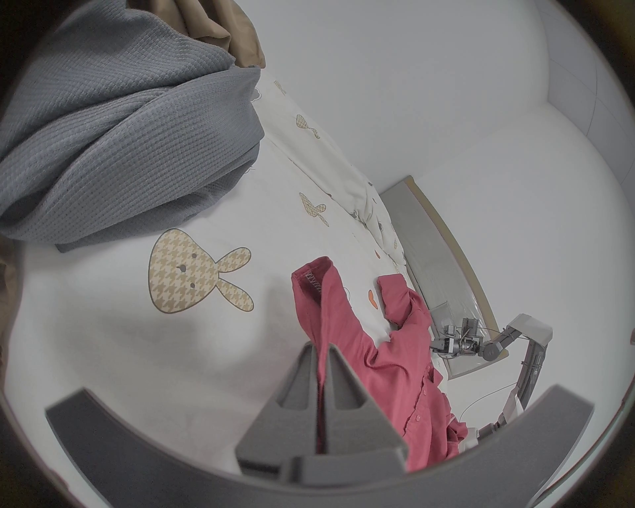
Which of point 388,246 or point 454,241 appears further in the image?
point 454,241

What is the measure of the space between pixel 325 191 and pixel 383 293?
1.002 ft

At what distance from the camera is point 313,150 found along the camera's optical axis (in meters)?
0.41

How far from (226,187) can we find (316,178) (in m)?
0.34

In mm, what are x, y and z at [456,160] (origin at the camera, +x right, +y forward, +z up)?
(1234, 1137, 838)

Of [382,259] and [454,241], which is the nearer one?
[382,259]

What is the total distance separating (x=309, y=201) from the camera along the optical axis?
333 mm

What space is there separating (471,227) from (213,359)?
4.993 ft

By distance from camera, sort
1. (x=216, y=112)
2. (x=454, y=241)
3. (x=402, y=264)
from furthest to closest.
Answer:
(x=454, y=241), (x=402, y=264), (x=216, y=112)

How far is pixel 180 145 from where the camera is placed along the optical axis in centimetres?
6.2

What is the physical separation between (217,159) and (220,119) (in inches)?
1.03

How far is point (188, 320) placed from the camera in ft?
0.28

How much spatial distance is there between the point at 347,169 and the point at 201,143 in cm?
47.8

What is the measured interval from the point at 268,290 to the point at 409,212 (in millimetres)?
1363

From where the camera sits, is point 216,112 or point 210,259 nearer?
point 216,112

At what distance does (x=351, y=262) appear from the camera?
1.135 ft

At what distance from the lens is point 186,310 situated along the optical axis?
0.288ft

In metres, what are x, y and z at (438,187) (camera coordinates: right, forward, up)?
(1.017, 1.202, 0.569)

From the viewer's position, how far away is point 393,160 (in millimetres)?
1082

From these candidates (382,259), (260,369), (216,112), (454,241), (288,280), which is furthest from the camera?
(454,241)

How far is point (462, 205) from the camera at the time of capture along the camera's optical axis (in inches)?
41.64

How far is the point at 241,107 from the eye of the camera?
0.10 m

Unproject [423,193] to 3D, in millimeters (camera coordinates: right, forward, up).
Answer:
(847, 1200, 487)
